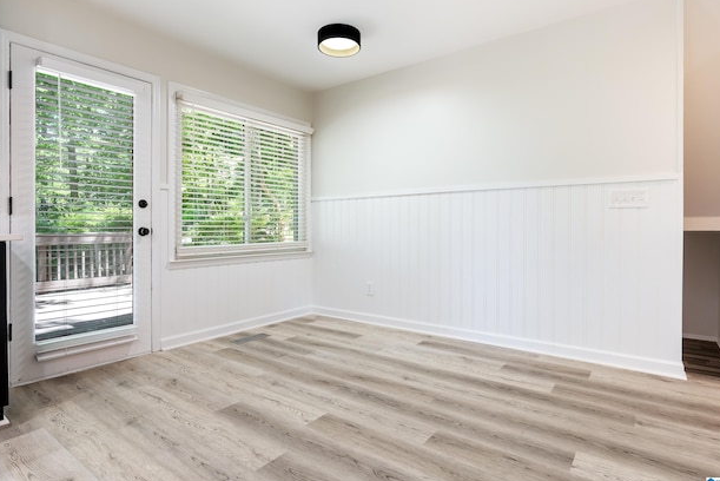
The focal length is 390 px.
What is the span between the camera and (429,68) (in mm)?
3637

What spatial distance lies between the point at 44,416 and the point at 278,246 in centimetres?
244

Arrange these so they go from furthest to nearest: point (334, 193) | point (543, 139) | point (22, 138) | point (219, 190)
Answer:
point (334, 193), point (219, 190), point (543, 139), point (22, 138)

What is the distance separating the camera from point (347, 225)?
4276 mm

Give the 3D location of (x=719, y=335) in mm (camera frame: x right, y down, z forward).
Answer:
(3032, 800, 3312)

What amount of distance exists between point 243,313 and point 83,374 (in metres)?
1.41

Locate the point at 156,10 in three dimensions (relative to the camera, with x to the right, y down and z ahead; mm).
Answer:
(-1455, -1645, 2778)

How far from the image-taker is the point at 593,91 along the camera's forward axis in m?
2.84

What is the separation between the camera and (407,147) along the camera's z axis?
379cm

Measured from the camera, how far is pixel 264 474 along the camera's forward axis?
154 cm

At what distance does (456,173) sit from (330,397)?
2.20 m

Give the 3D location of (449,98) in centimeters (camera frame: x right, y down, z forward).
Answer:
(81, -128, 352)

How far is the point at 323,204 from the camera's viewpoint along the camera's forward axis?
176 inches

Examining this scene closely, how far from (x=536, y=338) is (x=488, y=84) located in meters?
2.13

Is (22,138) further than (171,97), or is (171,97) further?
(171,97)

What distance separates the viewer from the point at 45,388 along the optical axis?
2377 millimetres

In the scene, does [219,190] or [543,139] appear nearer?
[543,139]

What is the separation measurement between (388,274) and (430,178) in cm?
104

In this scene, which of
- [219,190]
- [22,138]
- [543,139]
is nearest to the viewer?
[22,138]

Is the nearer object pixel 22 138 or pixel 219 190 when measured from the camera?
pixel 22 138

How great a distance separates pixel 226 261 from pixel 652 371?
3442mm

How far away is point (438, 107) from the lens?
3.59 meters

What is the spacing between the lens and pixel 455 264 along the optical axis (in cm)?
351
